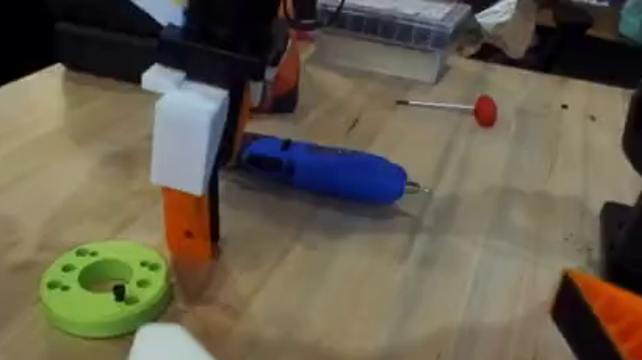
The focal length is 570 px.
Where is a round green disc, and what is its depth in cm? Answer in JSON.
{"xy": [102, 285], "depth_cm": 42.2}
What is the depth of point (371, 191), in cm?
51.7
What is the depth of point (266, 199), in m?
0.537
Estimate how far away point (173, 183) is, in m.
0.340
